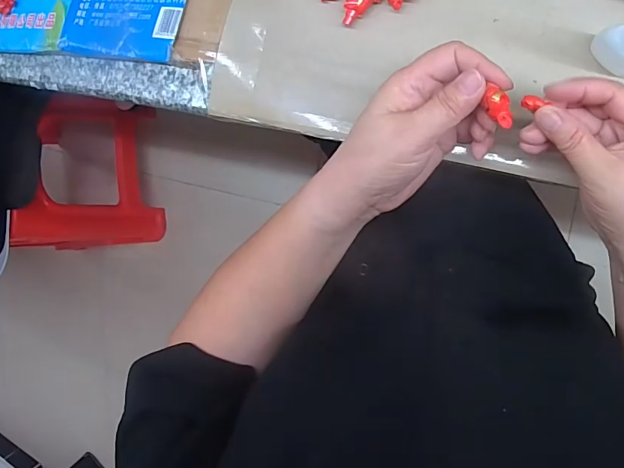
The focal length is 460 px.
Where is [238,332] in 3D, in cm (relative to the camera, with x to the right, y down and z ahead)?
(-5.5, 6.9, 32.1)

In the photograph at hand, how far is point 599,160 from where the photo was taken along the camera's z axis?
213mm

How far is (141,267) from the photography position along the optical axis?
140.8cm

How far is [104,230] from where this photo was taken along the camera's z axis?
106.2cm

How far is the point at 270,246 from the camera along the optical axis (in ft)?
0.997

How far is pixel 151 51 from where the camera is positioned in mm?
342

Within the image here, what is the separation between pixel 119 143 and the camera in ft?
3.553

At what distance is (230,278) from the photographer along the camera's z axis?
324 mm

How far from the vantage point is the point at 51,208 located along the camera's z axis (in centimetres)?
87.0

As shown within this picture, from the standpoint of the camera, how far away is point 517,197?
44.9 cm
